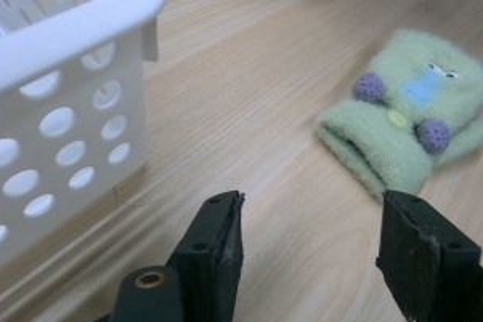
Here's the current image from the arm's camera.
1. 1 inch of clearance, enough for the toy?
no
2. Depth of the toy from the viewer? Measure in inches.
6.6 inches
